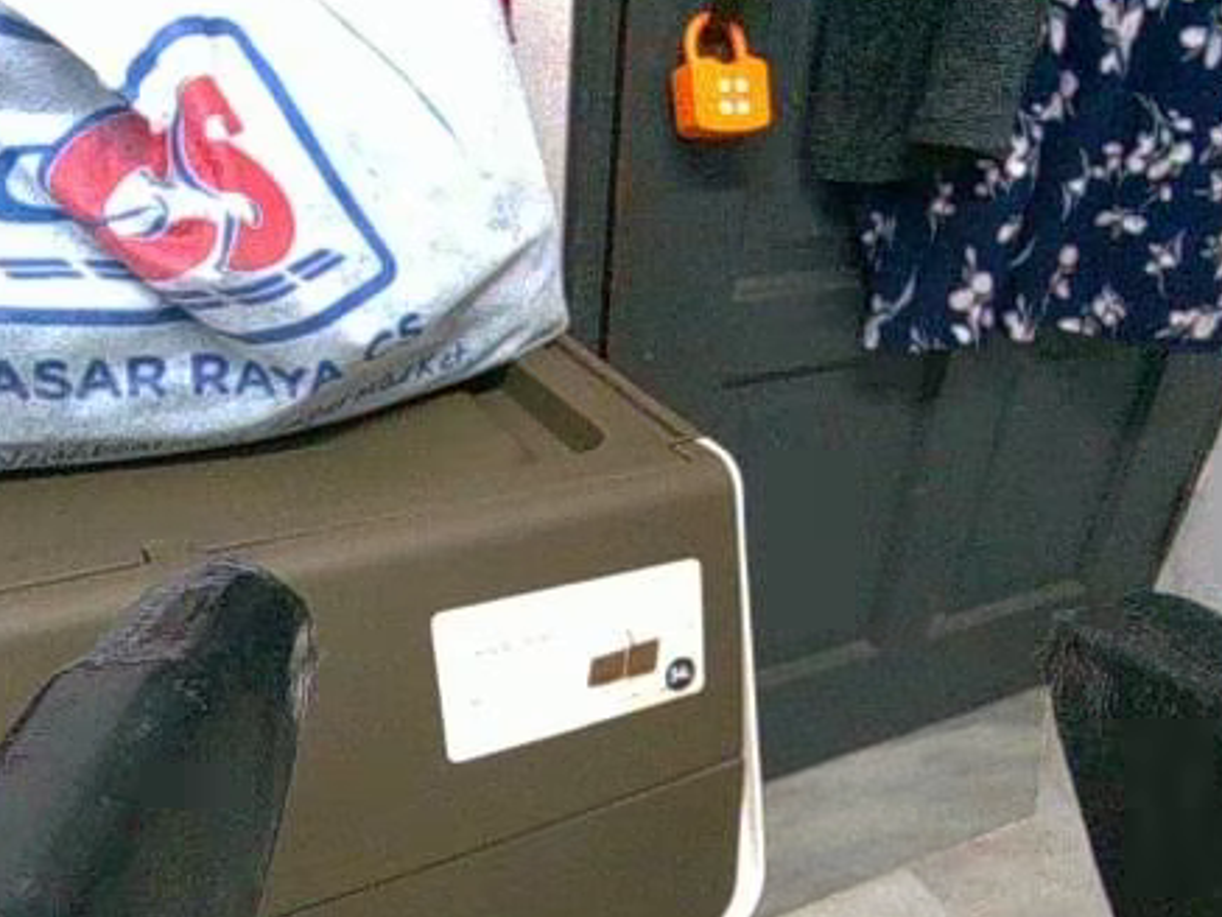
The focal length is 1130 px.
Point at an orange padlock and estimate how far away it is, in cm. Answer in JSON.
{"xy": [720, 96], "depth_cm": 75.6}
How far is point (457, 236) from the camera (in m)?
0.413
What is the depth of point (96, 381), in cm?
37.4
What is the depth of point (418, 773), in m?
0.348
